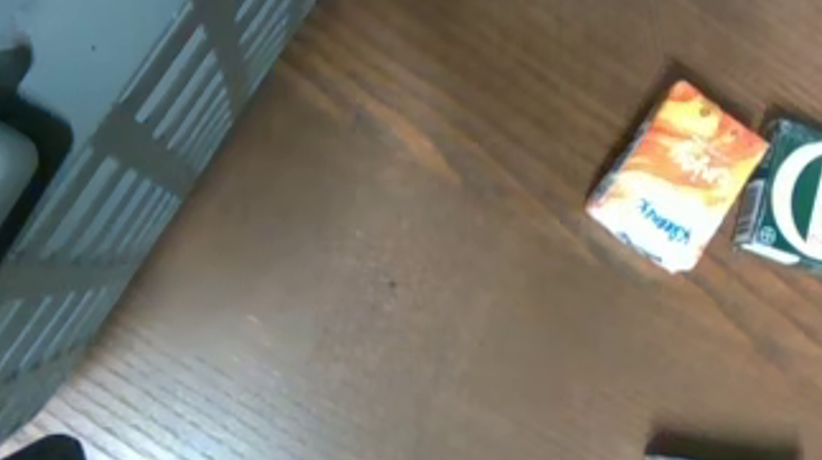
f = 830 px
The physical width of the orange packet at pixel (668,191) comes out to 2.1in.
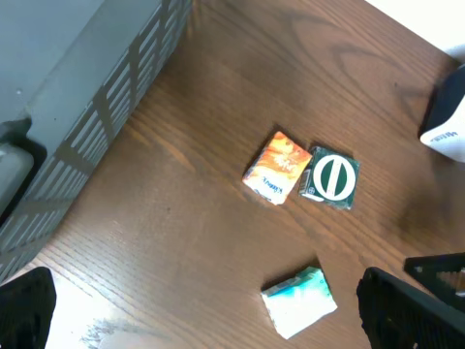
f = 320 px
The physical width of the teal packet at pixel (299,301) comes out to 2.9in.
